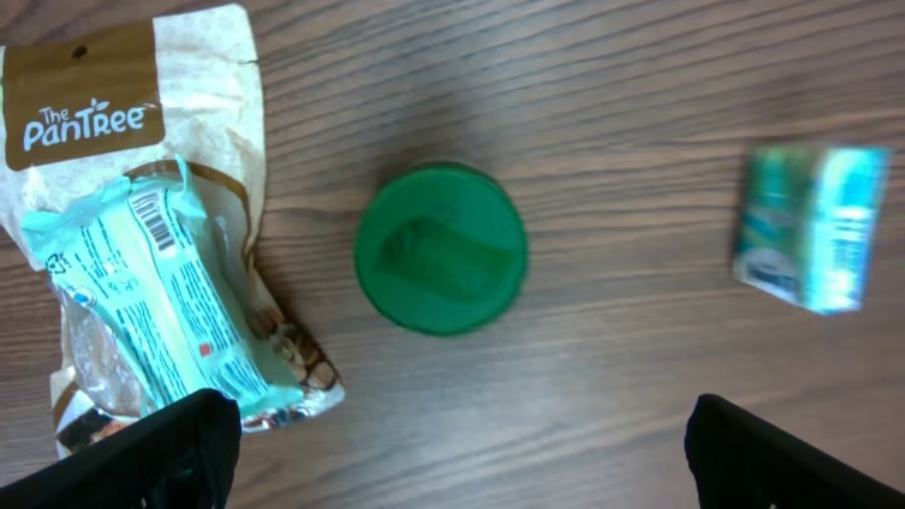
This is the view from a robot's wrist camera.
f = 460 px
If this photo were rotated 360 degrees, which side would the barcode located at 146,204 be on, left or right? left
If the teal packet located at 815,184 is towed to the left on screen, is it being pulled toward the barcode? yes
With pixel columns counted from the left edge, is the teal packet located at 815,184's column minus the centre column negative or positive? positive
